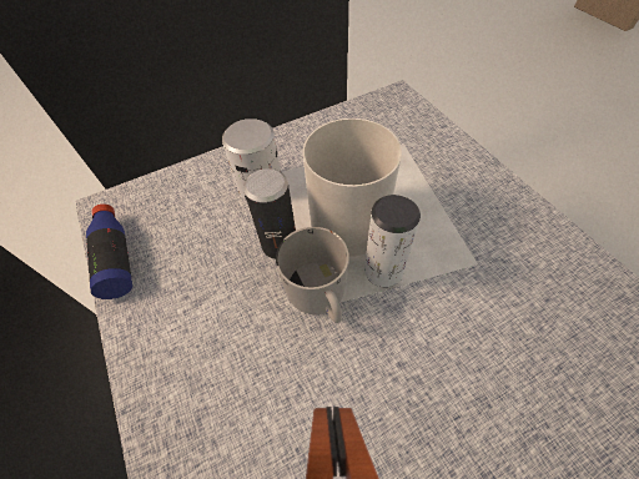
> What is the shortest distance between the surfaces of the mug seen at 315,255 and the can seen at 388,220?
2.7 cm
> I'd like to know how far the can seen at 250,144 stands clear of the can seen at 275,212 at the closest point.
6.0 cm
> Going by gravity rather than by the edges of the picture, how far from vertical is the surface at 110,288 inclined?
0 degrees
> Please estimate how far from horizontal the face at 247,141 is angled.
0 degrees
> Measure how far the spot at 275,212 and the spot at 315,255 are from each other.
9.6 cm
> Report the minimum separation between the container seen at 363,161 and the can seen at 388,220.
0.9 cm
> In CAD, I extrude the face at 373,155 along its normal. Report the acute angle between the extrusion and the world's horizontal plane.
1 degree
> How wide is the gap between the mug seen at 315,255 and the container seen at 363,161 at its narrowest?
1.6 cm
